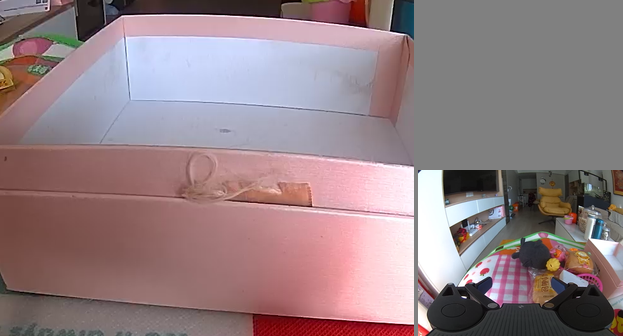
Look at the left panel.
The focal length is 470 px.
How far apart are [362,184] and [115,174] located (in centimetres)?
7.6

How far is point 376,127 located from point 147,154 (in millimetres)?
213

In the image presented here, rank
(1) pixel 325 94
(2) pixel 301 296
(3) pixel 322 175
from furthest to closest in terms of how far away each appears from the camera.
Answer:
(1) pixel 325 94, (2) pixel 301 296, (3) pixel 322 175

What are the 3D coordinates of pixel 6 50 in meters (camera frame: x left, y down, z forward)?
(0.214, -0.138, 0.475)

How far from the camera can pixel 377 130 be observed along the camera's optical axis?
303 millimetres

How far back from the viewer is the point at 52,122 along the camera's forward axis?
0.21m

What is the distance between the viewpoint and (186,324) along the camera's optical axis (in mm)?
167

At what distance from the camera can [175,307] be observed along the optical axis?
173 mm

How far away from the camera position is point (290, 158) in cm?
13.8

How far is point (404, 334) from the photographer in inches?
6.31

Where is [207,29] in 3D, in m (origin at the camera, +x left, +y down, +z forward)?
(-0.001, -0.093, 0.307)

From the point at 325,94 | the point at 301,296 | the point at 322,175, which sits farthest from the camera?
the point at 325,94

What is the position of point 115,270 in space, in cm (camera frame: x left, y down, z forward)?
(3.3, 3.6, 16.5)

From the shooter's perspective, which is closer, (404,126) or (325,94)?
(404,126)

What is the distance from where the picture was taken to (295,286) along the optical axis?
0.16 m

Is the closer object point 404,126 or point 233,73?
point 404,126

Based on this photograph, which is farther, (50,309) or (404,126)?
(404,126)

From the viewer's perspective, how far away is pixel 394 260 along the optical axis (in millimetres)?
148

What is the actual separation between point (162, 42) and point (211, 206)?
19.9 cm

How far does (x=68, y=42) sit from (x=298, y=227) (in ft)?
1.31

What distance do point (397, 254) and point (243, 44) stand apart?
0.659 ft

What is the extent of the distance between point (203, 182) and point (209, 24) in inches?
7.50

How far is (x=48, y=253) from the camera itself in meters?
0.17
